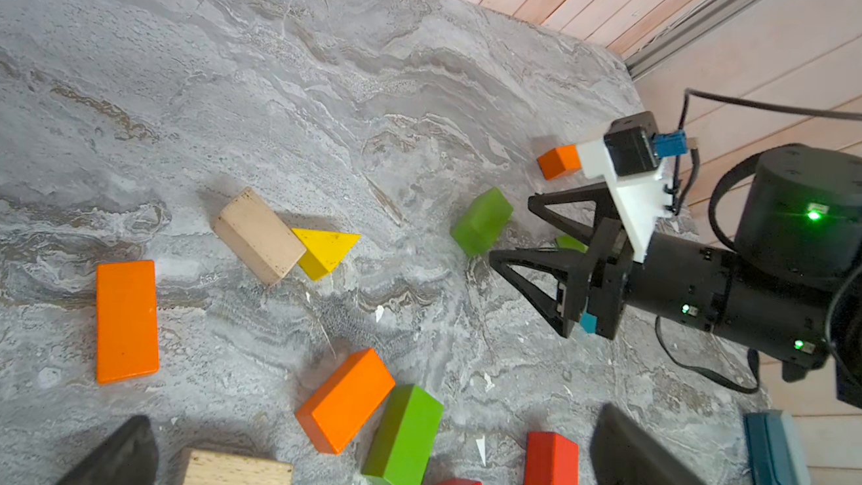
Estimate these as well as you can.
### Can you confirm the tan brick at [259, 234] lies to the right of the end effector? Answer yes or no.
No

### Is the green brick at [482, 219] leftwards compared to the claw? Answer yes or no.
No

### Tell me whether the yellow wedge at [323, 250] sits left of the fingers. Answer yes or no.
Yes

### Quick check: fingertips to the yellow wedge at [323, 250], along the approach axis, how far?
0.20m

### How far to go forward till I'm level with the green brick at [482, 219]?
0.28m

